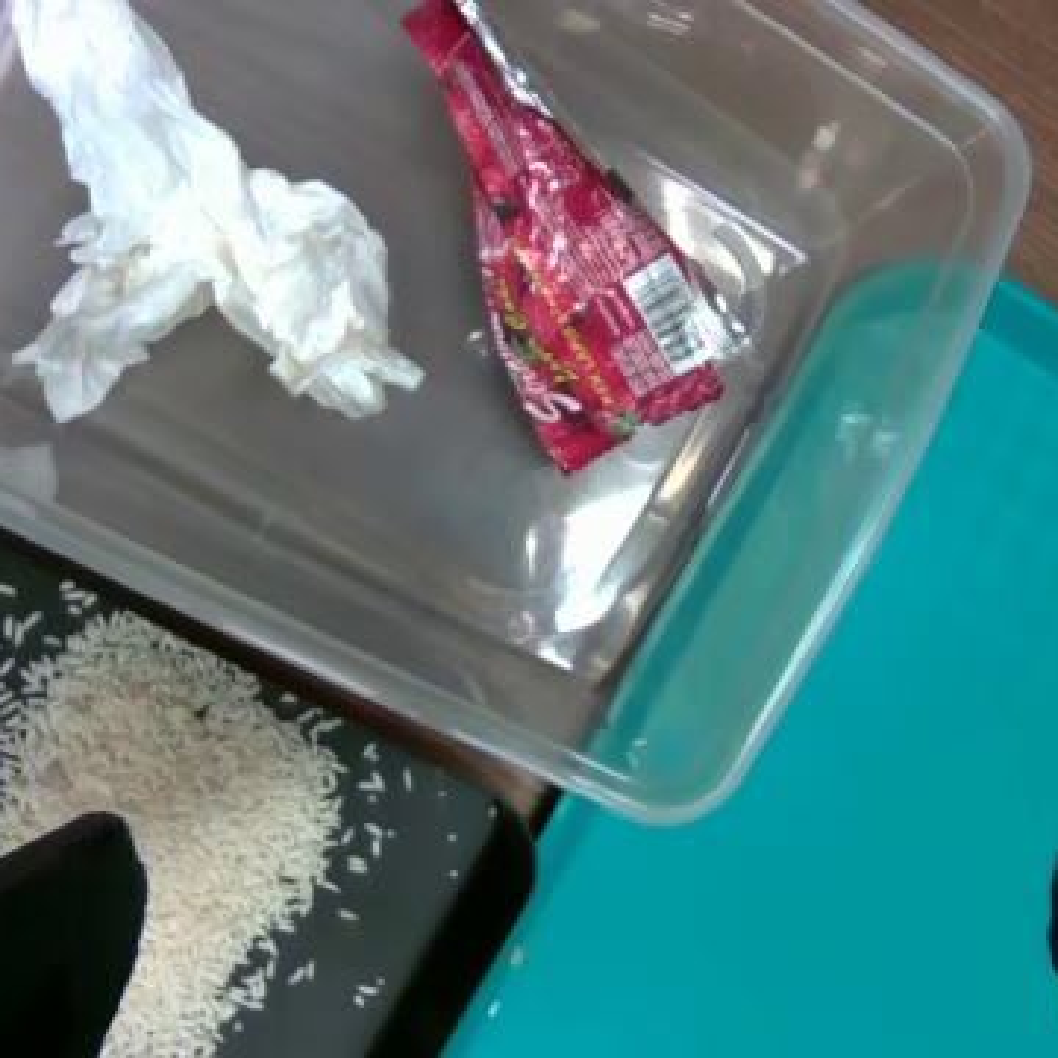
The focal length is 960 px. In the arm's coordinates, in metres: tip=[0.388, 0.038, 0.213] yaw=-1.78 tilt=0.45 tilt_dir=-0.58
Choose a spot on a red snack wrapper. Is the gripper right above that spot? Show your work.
Red snack wrapper: at (609, 333)
Where the gripper would land: (483, 609)
Error right in the picture ≈ 0.036 m
Error up in the picture ≈ 0.085 m
Picture right, in the arm's axes = (cos(yaw), sin(yaw)) = (cos(-1.78), sin(-1.78)) = (-0.208, -0.978)
Picture up, in the arm's axes = (-sin(yaw), cos(yaw)) = (0.978, -0.208)
Move = error right * picture right + error up * picture up = 0.036 * (-0.208, -0.978) + 0.085 * (0.978, -0.208) = (0.076, -0.053) m
Goal = tip + move = (0.388, 0.038) + (0.076, -0.053) = (0.464, -0.015) m
Distance to move = sqrt(0.076^2 + (-0.053)^2) = 0.093 m
Lined up (within 0.02 m)? 0.093 >= 0.02, so no
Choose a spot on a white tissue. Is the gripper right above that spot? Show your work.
White tissue: at (204, 233)
Where the gripper would land: (483, 609)
Error right in the picture ≈ -0.073 m
Error up in the picture ≈ 0.103 m
Picture right, in the arm's axes = (cos(yaw), sin(yaw)) = (cos(-1.78), sin(-1.78)) = (-0.208, -0.978)
Picture up, in the arm's axes = (-sin(yaw), cos(yaw)) = (0.978, -0.208)
Move = error right * picture right + error up * picture up = -0.073 * (-0.208, -0.978) + 0.103 * (0.978, -0.208) = (0.116, 0.050) m
Goal = tip + move = (0.388, 0.038) + (0.116, 0.050) = (0.504, 0.088) m
Distance to move = sqrt(0.116^2 + 0.050^2) = 0.126 m
Lined up (within 0.02 m)? 0.126 >= 0.02, so no
